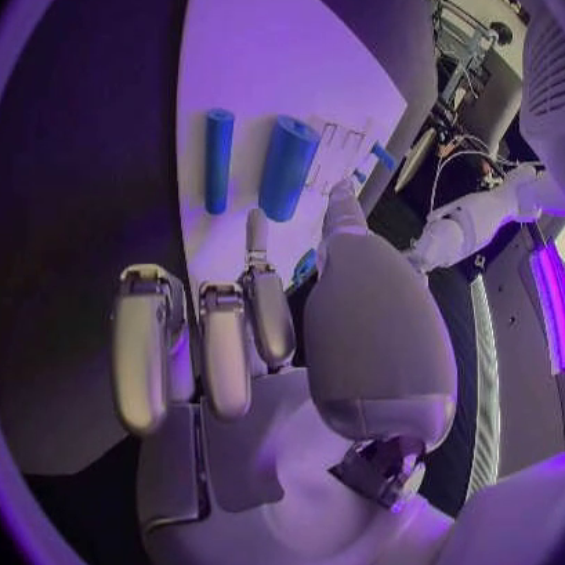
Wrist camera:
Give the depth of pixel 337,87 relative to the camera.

116 mm

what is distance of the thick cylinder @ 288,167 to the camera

111 mm

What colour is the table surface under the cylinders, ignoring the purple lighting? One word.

White

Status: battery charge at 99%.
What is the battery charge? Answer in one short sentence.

The battery charge is 99%.

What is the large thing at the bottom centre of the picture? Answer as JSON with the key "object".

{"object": "robot hand"}

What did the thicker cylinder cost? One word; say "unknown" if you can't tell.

Unknown

